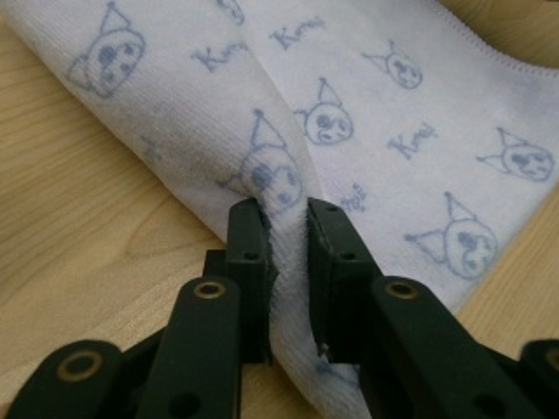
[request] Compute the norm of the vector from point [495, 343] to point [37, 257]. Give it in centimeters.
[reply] 13.9 cm
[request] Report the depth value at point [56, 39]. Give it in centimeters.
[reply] 9.7 cm
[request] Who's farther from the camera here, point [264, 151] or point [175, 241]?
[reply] point [175, 241]
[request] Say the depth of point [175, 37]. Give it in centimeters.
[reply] 10.0 cm
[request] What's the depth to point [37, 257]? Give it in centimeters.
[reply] 10.3 cm
